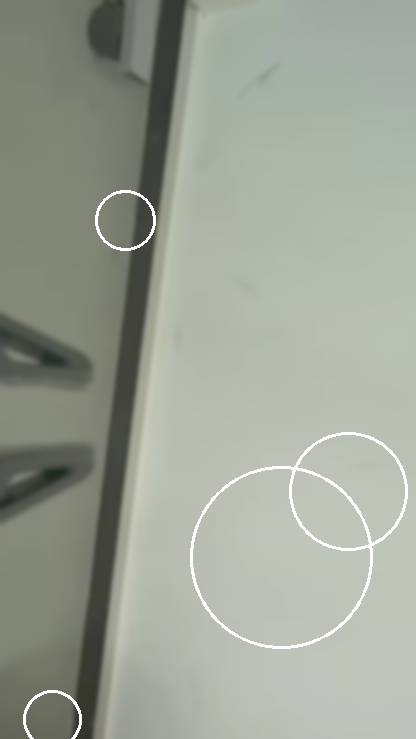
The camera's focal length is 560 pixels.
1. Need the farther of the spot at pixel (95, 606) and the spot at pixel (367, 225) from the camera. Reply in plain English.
Checking the spot at pixel (95, 606) against the spot at pixel (367, 225), the farther from the camera turns out to be the spot at pixel (95, 606).
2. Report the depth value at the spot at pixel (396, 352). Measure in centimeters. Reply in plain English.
The range from the camera to the spot at pixel (396, 352) is 66.7 cm.
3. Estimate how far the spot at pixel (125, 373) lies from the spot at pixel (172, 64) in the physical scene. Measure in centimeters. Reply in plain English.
The spot at pixel (172, 64) and the spot at pixel (125, 373) sit about 44.8 cm from each other.
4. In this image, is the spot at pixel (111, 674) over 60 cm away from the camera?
Yes
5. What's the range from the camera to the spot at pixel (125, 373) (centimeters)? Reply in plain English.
The spot at pixel (125, 373) has a depth from the camera of 84.1 cm.
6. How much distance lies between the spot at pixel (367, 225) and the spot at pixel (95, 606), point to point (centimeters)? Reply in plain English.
In the real scene, the spot at pixel (367, 225) and the spot at pixel (95, 606) are separated by 67.5 cm, point to point.
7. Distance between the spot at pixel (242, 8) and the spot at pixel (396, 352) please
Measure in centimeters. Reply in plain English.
The direct distance between the spot at pixel (242, 8) and the spot at pixel (396, 352) works out to 50.9 cm.
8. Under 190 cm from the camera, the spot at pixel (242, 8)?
Yes
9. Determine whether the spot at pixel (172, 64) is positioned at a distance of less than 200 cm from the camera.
Yes
